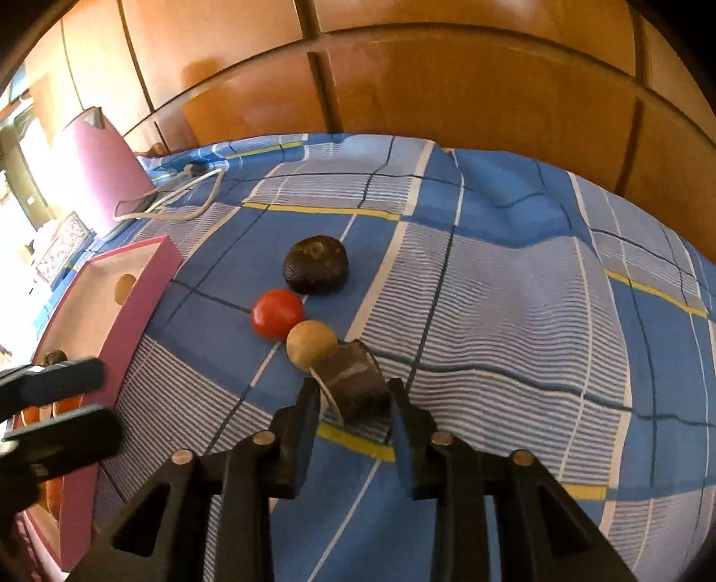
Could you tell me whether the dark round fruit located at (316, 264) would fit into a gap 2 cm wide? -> no
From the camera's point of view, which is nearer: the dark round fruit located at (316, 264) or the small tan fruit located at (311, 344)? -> small tan fruit
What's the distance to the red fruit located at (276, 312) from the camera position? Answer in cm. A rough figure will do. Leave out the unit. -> 14
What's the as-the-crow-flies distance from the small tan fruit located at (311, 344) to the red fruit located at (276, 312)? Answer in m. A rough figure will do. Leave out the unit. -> 0.03
